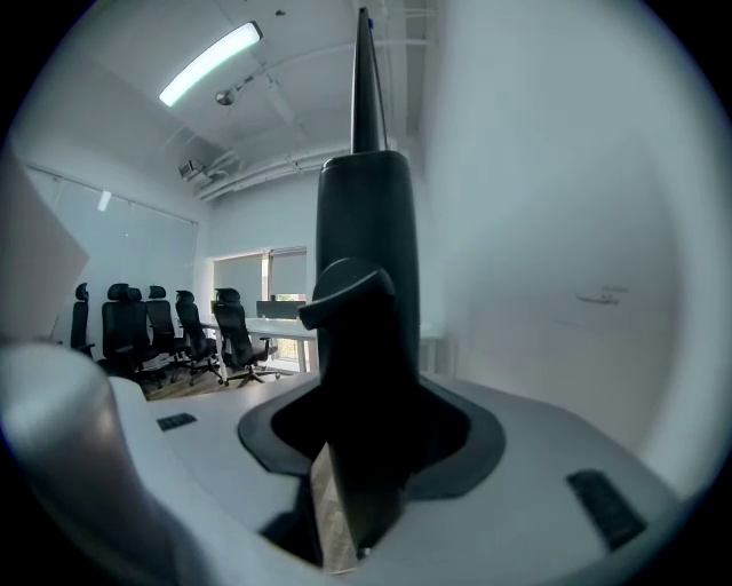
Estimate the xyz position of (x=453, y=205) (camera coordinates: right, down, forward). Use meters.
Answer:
(0.601, -0.608, 1.114)

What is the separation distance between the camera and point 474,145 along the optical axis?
68.1 centimetres

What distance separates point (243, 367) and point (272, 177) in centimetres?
243.5

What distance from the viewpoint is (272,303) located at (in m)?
2.060

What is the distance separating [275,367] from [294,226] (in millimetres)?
1969

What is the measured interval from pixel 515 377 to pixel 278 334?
65.47 inches

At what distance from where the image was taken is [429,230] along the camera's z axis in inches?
72.81

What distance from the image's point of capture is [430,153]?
1474mm

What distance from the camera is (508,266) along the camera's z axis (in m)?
0.581

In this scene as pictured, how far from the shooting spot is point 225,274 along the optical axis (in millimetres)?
2393

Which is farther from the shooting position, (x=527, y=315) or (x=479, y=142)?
(x=479, y=142)

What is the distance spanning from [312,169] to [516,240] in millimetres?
2595

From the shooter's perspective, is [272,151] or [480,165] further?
[272,151]

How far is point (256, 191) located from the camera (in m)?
2.235

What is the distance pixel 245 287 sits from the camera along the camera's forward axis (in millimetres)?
2341

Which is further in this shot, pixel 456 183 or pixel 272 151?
pixel 272 151

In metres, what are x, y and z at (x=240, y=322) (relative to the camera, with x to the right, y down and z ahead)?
(-1.249, 0.319, 1.410)
